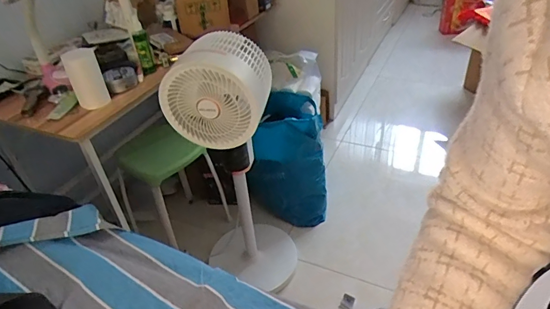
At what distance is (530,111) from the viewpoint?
0.231 metres

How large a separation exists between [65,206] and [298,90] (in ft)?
3.763

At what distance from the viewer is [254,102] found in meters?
0.968

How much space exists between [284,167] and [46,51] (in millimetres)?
875

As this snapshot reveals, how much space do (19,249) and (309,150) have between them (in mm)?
1077

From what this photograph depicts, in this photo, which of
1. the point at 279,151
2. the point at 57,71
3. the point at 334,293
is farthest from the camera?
the point at 279,151

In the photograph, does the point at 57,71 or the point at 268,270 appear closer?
the point at 57,71

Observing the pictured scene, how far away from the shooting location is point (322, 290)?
1.357 meters

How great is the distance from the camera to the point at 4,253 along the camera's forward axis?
0.643 m

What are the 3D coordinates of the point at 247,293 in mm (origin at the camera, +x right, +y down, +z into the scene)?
(-41, 211, 598)

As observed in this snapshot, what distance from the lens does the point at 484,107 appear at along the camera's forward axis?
1.052ft

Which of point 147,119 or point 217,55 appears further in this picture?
point 147,119

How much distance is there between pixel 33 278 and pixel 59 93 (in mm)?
549

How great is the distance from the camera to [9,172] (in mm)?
1187

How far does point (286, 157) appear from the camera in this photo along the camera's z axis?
1.529 meters

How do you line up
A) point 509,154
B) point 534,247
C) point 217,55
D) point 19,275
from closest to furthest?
point 509,154 < point 534,247 < point 19,275 < point 217,55

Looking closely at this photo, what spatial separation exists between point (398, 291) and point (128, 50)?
1077mm

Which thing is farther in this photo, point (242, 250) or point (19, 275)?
point (242, 250)

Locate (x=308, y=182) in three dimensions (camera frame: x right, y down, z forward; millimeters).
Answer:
(137, 114, 1590)

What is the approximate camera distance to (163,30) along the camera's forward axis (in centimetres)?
131.1

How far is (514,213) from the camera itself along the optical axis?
1.112ft

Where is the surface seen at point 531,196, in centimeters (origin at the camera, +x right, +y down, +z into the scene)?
(21.1, 3.4, 32.3)

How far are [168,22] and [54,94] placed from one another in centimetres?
48.4
